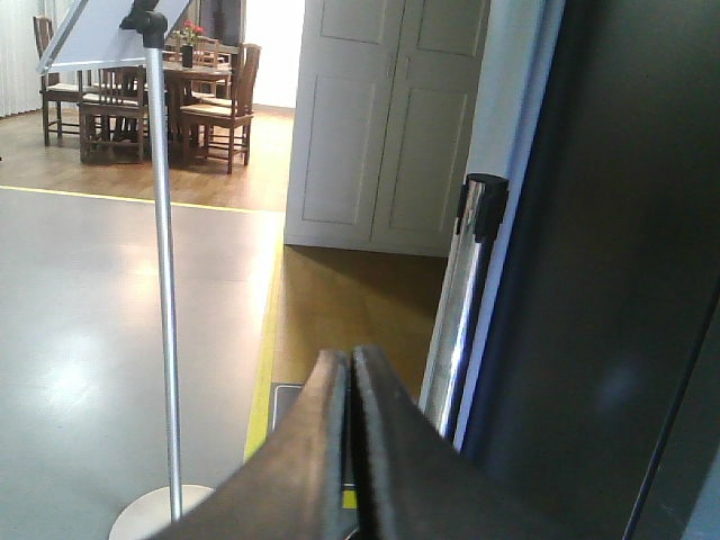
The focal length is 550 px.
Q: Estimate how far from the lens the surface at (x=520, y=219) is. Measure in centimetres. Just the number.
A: 110.5
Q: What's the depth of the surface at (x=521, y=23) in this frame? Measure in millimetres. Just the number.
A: 1013
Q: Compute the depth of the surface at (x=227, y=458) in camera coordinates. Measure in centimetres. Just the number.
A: 145.6
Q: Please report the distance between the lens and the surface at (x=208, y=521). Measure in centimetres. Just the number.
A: 6.1
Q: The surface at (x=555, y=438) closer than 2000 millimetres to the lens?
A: Yes
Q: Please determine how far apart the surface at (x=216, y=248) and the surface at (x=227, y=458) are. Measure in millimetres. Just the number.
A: 1582
